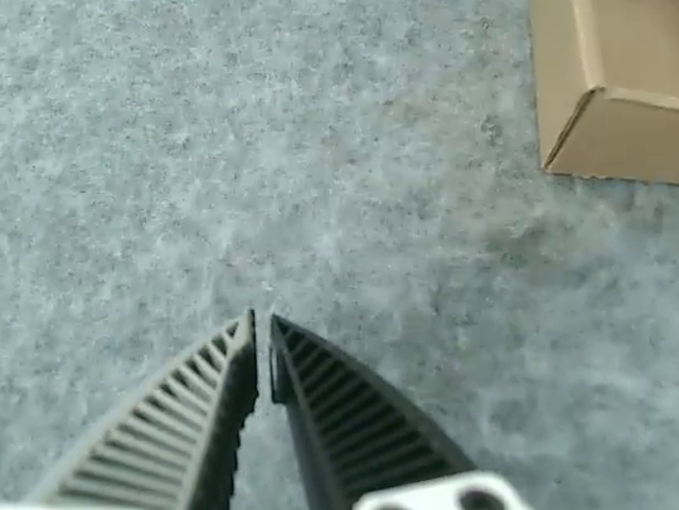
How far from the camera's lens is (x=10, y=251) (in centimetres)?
17.3

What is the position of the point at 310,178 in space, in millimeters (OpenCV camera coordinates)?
(-9, -25, 186)

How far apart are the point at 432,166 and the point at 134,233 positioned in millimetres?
99

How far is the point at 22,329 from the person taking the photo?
166 millimetres

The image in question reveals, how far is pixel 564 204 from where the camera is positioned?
187 mm

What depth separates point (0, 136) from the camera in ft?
0.61

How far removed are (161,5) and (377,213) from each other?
0.11 metres

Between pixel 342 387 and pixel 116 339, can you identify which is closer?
pixel 342 387

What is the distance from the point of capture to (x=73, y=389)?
0.16 meters

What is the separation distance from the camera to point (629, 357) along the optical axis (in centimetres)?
17.2

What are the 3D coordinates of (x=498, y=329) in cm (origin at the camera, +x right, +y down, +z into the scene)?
(4.7, 2.2, 17.2)

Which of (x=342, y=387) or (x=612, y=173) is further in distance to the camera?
(x=612, y=173)

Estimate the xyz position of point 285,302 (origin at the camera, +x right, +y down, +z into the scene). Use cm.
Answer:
(-1.6, 1.5, 17.2)

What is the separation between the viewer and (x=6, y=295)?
0.555 feet

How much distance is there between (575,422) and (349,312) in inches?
2.75

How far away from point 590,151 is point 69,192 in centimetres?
16.3

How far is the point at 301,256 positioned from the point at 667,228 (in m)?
0.12

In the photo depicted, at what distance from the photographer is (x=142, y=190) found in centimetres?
18.1

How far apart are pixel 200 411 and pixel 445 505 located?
4.3 cm

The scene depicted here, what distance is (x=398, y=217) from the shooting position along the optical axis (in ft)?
0.60
